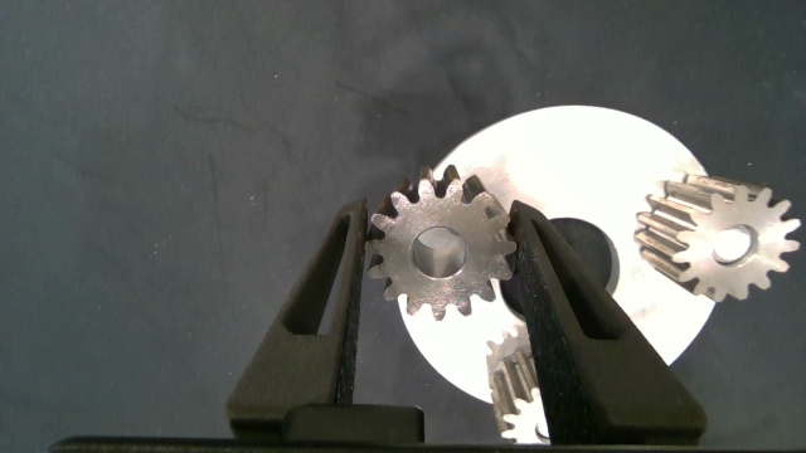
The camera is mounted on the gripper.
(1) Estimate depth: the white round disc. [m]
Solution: 0.160
